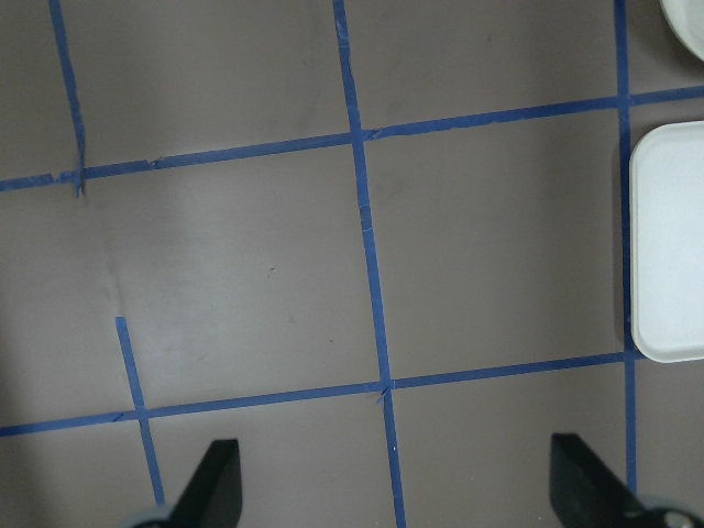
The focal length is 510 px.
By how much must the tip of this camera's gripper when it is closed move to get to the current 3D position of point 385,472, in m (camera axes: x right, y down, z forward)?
(0.020, 0.156, 0.364)

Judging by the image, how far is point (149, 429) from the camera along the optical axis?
0.515 meters

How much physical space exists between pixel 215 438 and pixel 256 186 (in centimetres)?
25.7

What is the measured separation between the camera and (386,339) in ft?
1.627

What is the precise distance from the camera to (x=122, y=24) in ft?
1.439

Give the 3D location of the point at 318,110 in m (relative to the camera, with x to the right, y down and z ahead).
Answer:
(-0.032, -0.136, 0.454)

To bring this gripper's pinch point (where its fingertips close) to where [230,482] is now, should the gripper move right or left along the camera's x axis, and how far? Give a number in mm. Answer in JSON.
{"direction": "left", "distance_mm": 44}

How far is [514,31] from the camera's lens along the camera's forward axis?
0.440m

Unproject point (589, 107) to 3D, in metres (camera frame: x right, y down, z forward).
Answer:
(0.208, -0.139, 0.453)

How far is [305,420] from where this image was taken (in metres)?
0.512

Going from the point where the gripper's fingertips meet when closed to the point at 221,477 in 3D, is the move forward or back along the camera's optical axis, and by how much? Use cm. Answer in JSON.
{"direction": "back", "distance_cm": 3.4}

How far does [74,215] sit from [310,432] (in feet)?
1.006

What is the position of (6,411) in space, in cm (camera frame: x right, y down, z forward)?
(-35.1, 14.9, 51.2)

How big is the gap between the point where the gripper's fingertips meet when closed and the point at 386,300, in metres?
0.329

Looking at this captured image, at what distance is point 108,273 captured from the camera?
48.2cm

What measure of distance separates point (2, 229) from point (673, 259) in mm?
626

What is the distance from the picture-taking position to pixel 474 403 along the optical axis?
1.668ft

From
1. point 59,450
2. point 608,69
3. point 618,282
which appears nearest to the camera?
point 608,69

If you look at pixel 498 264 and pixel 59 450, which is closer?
pixel 498 264

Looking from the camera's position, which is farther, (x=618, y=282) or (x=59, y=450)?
(x=59, y=450)

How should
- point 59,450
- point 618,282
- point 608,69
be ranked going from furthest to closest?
point 59,450 > point 618,282 > point 608,69

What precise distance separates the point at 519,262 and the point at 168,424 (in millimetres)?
380

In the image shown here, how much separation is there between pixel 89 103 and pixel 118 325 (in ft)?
0.671

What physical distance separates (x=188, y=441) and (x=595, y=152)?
480 mm

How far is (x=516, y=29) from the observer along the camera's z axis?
440mm

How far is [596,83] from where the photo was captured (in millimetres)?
449
